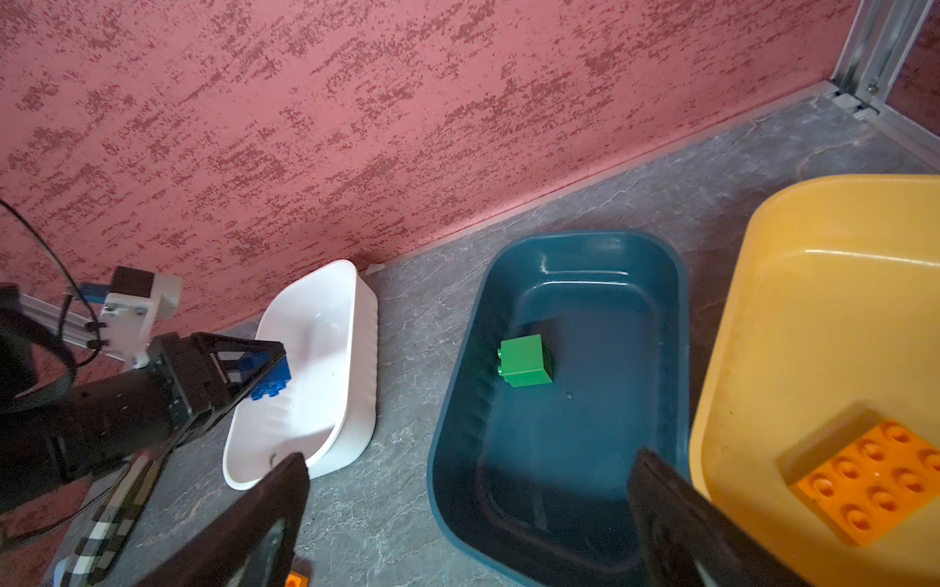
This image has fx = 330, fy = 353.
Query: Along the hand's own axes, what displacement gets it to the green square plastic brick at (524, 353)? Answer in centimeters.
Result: Using the gripper's own axes, the move from the fingertips to the green square plastic brick at (524, 353) is 5.6 centimeters to the right, 9.6 centimeters down and 17.5 centimeters forward.
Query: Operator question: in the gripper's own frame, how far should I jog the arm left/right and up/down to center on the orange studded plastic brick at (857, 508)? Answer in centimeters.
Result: The gripper should go 21.0 centimeters to the right and 9.0 centimeters down.
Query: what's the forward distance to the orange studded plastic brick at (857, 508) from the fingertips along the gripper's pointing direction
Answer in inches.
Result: Still 1.7 inches.
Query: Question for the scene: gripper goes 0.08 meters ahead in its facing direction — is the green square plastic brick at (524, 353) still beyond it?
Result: Yes.
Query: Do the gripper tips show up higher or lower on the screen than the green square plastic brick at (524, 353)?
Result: In the picture, the gripper tips appear lower than the green square plastic brick at (524, 353).
